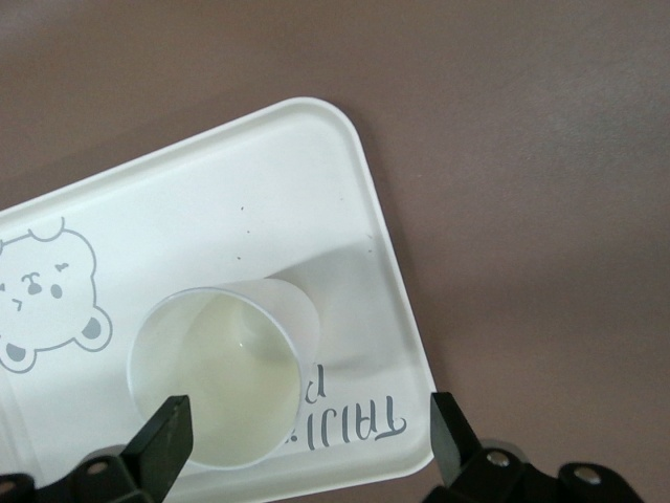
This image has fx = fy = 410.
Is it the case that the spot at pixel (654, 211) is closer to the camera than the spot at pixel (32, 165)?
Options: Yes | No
Yes
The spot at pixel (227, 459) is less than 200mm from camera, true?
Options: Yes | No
Yes
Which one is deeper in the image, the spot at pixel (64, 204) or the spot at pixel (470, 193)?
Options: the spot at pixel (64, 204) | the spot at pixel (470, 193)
the spot at pixel (64, 204)
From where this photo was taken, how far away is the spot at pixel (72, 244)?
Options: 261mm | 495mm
261mm
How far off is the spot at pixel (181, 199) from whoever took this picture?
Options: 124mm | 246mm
246mm
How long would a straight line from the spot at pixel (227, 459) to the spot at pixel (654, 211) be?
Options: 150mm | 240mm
240mm
